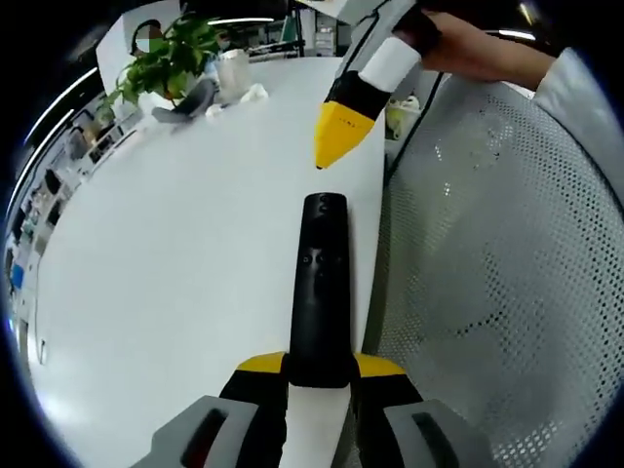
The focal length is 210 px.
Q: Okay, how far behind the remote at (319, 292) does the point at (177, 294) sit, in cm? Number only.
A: 2.4
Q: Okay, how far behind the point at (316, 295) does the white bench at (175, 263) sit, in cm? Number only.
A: 3.9
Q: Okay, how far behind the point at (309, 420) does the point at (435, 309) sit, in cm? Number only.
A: 3.2
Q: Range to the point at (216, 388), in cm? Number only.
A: 10.8
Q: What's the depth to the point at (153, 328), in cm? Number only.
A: 12.6
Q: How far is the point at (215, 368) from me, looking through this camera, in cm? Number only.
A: 11.6
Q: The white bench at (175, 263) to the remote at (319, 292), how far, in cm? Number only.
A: 14.3
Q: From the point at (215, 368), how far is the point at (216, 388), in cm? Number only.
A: 1.6
